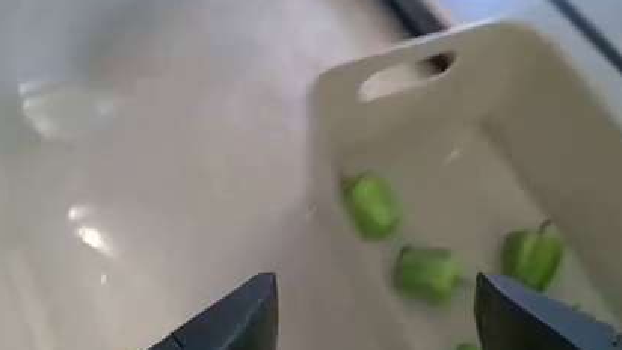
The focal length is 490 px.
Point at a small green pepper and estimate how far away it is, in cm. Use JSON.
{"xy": [533, 246], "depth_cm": 25.5}
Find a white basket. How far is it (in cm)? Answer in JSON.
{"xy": [503, 153], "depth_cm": 30.4}
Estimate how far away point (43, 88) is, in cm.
29.7
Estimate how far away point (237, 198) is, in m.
0.28
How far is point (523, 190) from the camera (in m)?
0.30
